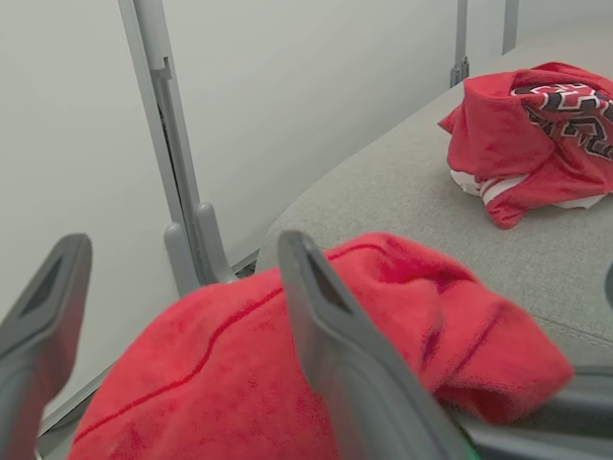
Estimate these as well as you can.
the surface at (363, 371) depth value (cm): 7
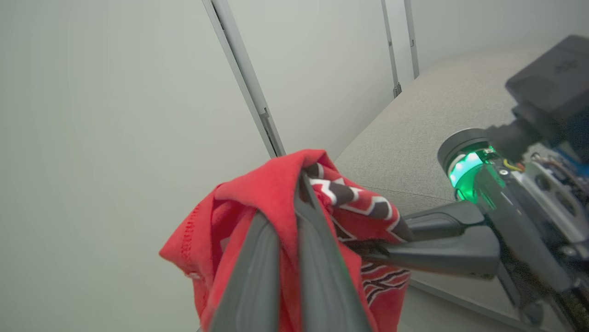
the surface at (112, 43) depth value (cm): 45
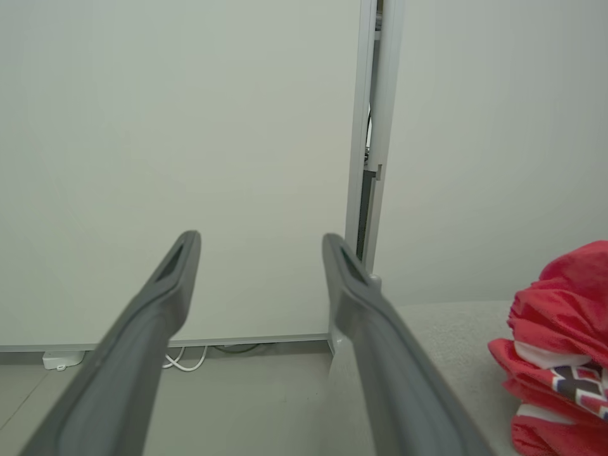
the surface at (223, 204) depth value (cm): 64
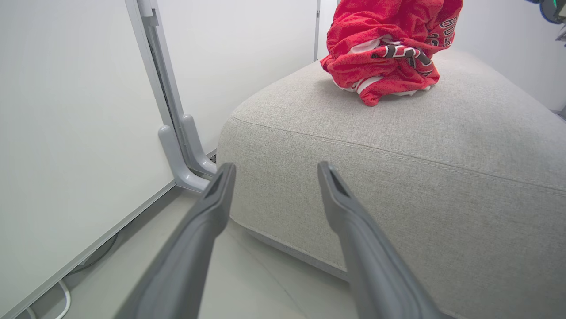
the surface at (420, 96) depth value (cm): 32
